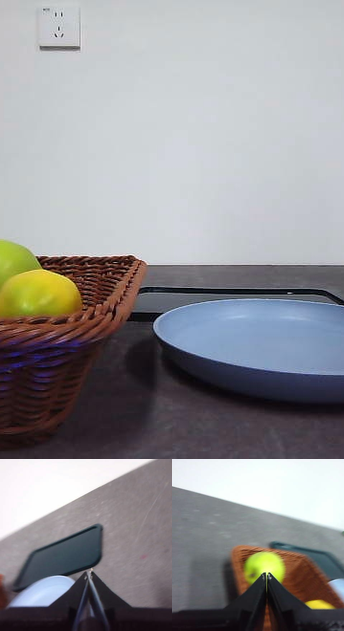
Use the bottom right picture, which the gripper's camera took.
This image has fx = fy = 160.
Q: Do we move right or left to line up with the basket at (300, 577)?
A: right
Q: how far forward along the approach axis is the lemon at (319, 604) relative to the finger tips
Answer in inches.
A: 3.7 in
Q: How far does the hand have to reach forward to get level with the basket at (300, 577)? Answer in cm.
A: 20.9 cm
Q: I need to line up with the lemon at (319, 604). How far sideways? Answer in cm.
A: right 8.4 cm
